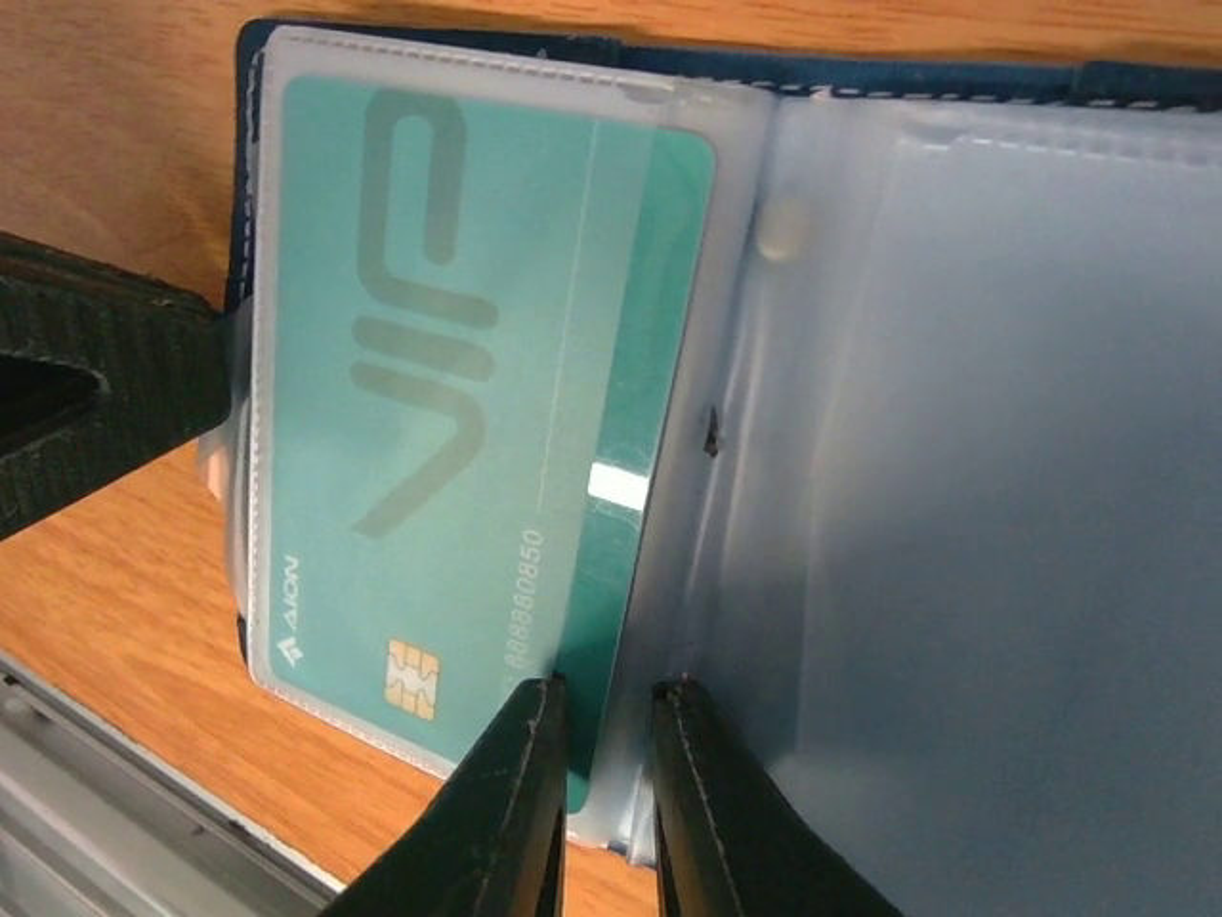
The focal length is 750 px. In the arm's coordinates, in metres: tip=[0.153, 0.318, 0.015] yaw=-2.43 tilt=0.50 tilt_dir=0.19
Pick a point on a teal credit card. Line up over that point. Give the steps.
Teal credit card: at (472, 310)
Where the gripper would land: (610, 719)
Offset right in the image ≈ -0.016 m
Offset up in the image ≈ 0.051 m
Image right, in the arm's axes = (cos(yaw), sin(yaw)) = (cos(-2.43), sin(-2.43)) = (-0.757, -0.653)
Image up, in the arm's axes = (-sin(yaw), cos(yaw)) = (0.653, -0.757)
Move = offset right × image right + offset up × image up = -0.016 × (-0.757, -0.653) + 0.051 × (0.653, -0.757) = (0.045, -0.028) m
New position = tip + move = (0.153, 0.318) + (0.045, -0.028) = (0.198, 0.290) m
Distance to move = √(0.045² + (-0.028)²) = 0.053 m
Already lined up (within 0.02 m)? 0.053 ≥ 0.02, so no
